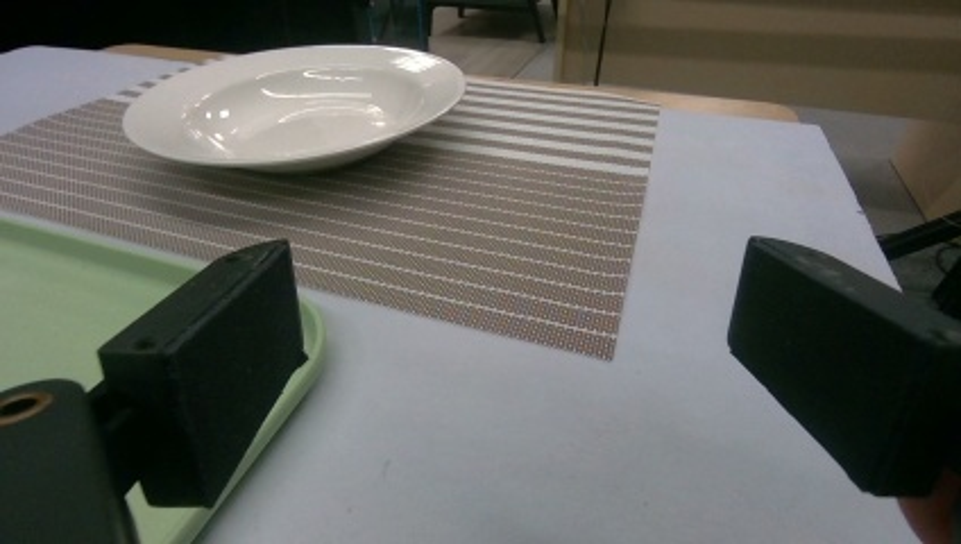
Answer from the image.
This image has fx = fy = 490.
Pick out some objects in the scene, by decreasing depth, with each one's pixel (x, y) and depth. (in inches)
white plate: [316, 107]; 14.7 in
striped woven placemat: [515, 211]; 10.7 in
green plastic tray: [64, 295]; 8.5 in

